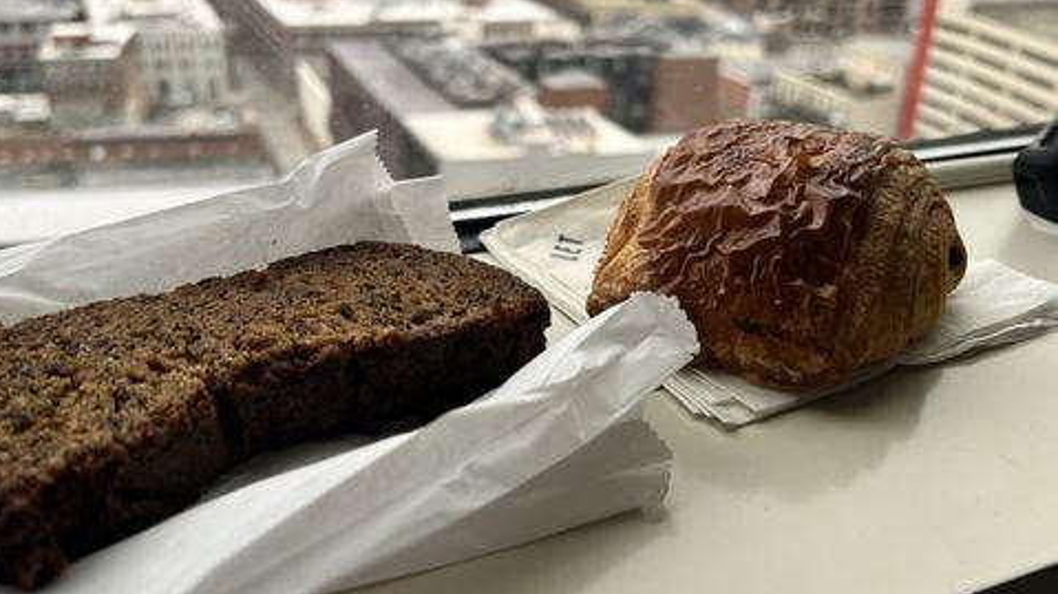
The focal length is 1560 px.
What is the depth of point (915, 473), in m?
0.335
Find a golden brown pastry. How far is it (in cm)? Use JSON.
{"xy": [787, 250], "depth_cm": 34.7}
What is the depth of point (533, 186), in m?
0.459
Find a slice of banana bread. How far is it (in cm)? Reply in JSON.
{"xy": [199, 389], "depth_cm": 31.2}
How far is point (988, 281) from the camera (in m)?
0.395
